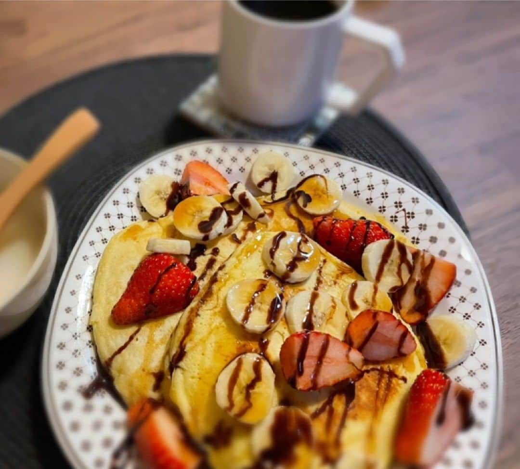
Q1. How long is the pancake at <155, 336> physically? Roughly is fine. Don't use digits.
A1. Six inches

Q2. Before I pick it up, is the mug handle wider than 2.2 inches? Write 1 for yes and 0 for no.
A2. 0

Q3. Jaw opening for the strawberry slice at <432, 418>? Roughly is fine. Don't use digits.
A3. One inch

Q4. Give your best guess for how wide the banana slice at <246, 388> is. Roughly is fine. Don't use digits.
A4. One inch

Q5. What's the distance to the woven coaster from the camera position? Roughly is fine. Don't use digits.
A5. Nineteen inches

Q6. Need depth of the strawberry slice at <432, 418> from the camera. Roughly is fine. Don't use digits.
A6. Thirteen inches

